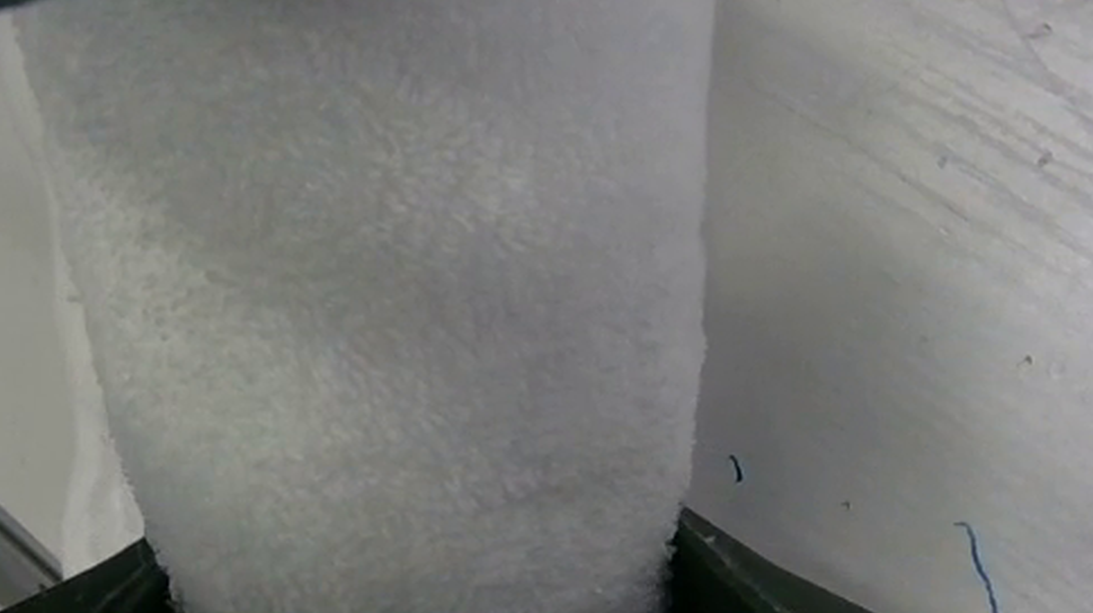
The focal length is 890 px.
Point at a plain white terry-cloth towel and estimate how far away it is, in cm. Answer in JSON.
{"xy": [372, 152], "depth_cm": 9.3}
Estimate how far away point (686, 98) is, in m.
0.11
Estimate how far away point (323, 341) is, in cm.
9.6
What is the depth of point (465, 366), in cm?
9.8
